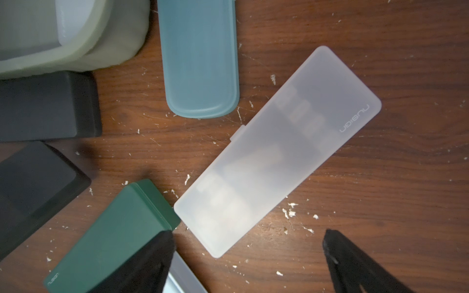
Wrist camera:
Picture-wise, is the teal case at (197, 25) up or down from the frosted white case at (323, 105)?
up

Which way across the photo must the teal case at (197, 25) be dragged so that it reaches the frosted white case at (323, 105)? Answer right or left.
right

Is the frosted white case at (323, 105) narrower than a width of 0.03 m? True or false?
false

